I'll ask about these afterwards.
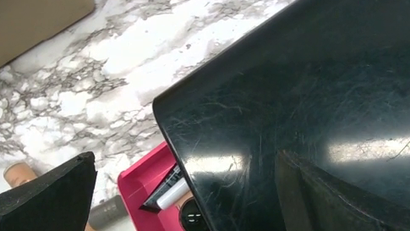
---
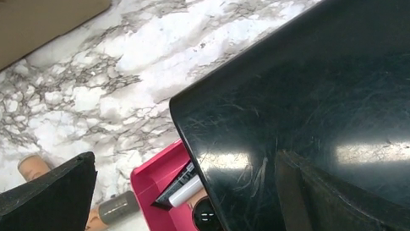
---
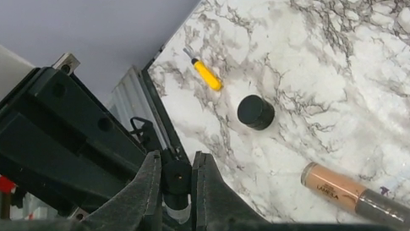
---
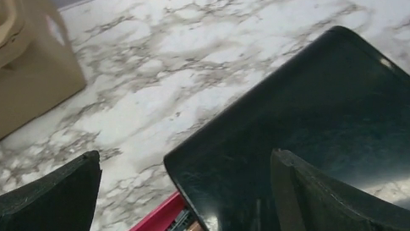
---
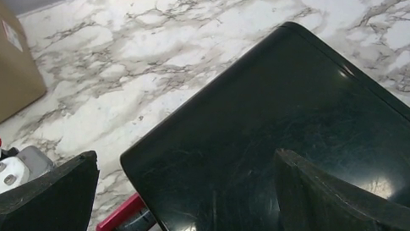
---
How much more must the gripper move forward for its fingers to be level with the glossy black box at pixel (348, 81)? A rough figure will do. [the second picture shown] 3 in.
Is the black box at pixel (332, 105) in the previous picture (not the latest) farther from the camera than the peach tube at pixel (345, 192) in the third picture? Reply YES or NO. NO.
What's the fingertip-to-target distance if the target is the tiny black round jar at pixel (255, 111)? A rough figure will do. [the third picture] 13 in.
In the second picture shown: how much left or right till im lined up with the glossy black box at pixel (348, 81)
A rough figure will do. 4 in to the right.
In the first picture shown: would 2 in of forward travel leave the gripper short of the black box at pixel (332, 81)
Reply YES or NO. YES.
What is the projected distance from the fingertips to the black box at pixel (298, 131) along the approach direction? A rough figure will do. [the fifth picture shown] 3 in.
